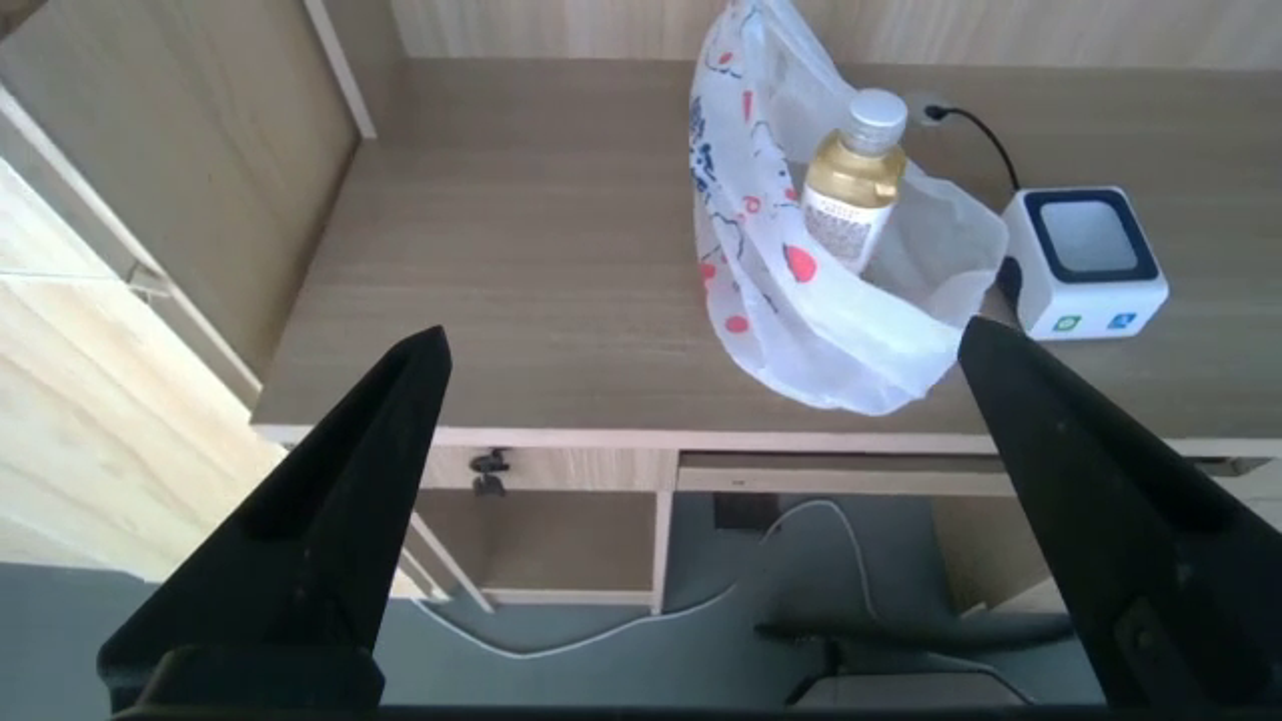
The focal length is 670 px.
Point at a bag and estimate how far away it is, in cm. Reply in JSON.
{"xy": [848, 339], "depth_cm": 40.5}
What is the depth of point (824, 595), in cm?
100.1
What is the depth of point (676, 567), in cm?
102.9
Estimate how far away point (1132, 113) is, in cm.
62.7
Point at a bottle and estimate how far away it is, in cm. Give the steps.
Position in the image: (856, 167)
Endpoints: (816, 157), (898, 194)
Span in the image = √((898 − 816)² + (194 − 157)²) = 90 px
Physical span ≈ 5.3 cm
Distance from the camera = focal length × physical span / span in the image = 670 × 5.3 / 90 = 39.5 cm
